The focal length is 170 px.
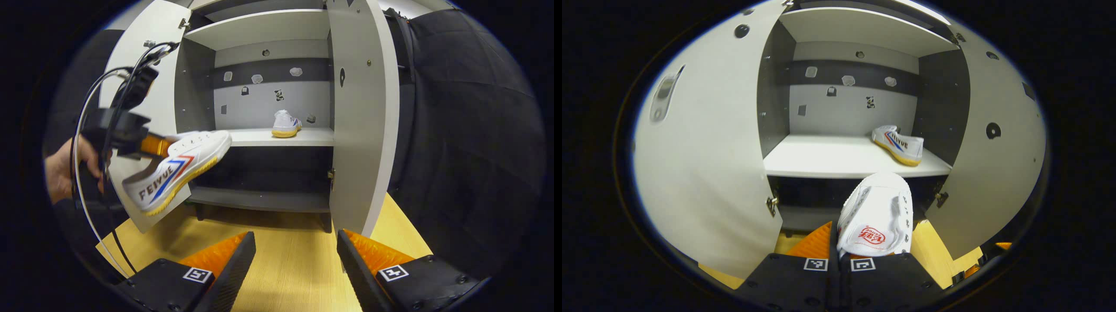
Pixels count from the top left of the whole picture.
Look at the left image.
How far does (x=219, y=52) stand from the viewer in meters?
0.598

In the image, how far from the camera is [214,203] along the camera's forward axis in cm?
48.2

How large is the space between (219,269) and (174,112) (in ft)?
1.695

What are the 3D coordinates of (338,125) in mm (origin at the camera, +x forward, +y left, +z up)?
(324, -125, 73)

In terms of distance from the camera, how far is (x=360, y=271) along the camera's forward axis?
0.068 meters

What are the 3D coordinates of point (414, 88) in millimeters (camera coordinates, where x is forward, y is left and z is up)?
(693, -826, 489)

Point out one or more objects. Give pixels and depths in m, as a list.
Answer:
- wooden floor (293, 277): 0.316 m
- small shoe (285, 123): 0.400 m

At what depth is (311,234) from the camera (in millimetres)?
471

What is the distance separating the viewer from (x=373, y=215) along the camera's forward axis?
15.3cm

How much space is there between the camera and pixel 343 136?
27.8cm

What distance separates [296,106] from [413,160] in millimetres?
800

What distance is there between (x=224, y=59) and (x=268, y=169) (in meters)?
0.596

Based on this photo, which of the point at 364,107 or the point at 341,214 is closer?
the point at 364,107

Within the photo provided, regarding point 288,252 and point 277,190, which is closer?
point 288,252

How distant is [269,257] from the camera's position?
1.288 feet

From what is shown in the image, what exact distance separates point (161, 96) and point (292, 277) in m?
0.646

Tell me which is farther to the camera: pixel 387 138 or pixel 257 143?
pixel 257 143

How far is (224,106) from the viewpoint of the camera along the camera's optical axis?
2.215 feet
